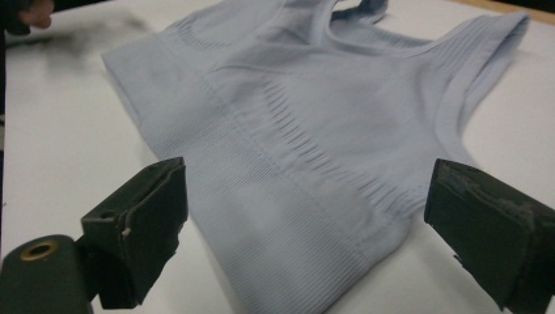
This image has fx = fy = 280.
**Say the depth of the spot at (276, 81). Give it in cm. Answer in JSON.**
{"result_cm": 21.1}

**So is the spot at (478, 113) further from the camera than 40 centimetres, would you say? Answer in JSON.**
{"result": false}

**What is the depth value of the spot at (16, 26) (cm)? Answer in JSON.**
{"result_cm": 33.1}

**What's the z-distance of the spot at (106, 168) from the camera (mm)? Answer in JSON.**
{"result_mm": 198}

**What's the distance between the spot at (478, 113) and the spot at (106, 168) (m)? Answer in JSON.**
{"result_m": 0.270}

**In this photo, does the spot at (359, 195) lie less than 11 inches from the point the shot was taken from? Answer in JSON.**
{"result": true}

